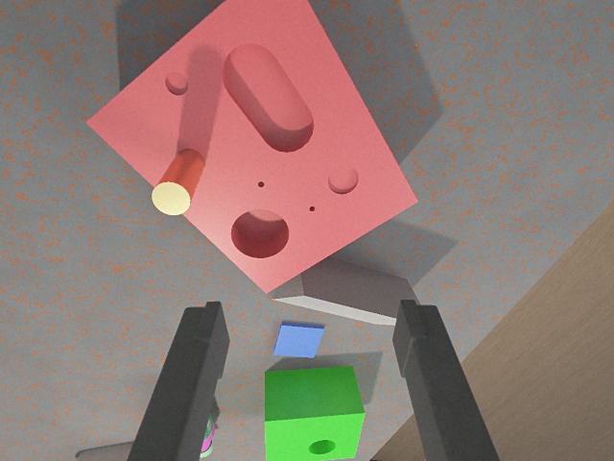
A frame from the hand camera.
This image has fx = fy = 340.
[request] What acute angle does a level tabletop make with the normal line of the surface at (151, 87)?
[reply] around 90°
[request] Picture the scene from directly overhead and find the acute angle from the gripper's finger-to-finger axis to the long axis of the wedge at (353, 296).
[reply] around 24°
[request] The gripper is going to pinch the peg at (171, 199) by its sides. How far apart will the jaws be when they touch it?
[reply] around 0.022 m
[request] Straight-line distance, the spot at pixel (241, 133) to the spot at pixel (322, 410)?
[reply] around 0.386 m
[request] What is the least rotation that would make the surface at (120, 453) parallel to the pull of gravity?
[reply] around 0°
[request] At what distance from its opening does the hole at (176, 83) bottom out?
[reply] around 0.004 m
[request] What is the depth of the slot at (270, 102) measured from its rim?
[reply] around 0.014 m
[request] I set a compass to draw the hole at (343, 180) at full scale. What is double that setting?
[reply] around 0.026 m
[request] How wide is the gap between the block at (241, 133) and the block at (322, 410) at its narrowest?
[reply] around 0.216 m
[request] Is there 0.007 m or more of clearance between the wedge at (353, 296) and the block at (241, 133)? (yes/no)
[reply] yes
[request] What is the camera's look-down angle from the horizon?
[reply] around 58°
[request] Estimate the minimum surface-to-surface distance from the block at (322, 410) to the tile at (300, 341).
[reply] around 0.034 m
